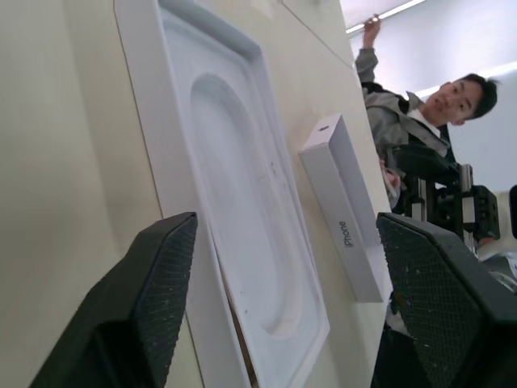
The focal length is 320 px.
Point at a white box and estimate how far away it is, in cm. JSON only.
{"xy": [329, 159], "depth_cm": 28.8}
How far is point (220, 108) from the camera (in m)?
0.18
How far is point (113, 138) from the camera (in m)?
0.12
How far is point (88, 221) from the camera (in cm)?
10.3
